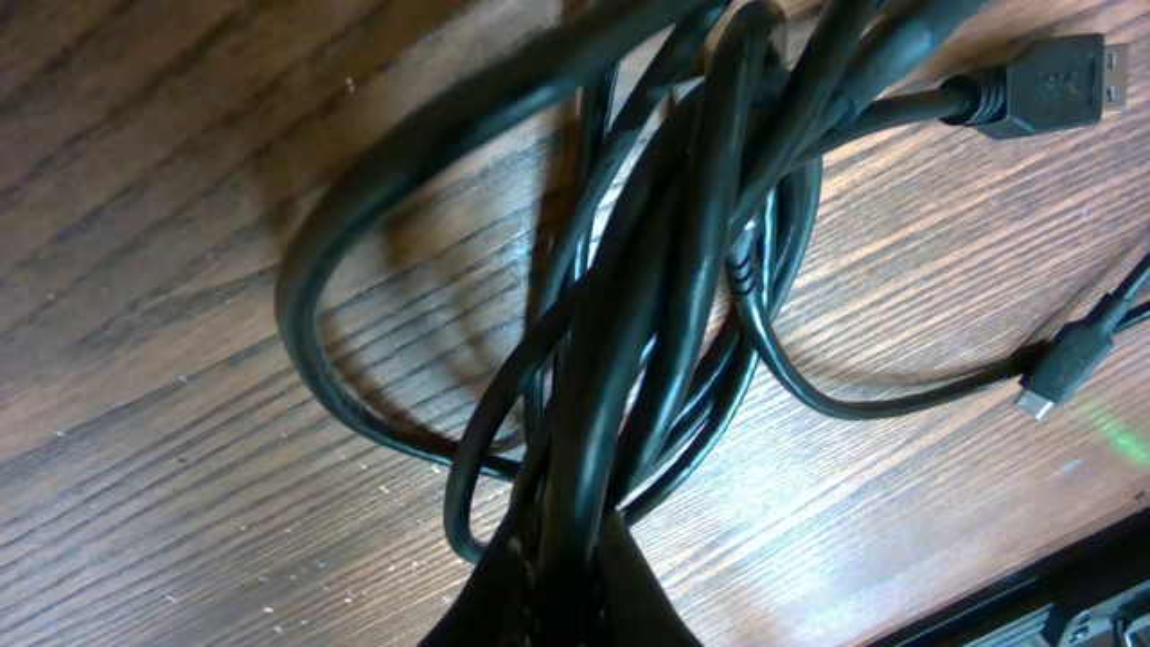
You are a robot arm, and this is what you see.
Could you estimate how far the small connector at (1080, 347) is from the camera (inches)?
6.9
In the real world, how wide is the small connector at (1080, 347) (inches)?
0.6
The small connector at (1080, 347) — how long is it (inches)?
1.7
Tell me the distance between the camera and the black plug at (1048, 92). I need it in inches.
4.3
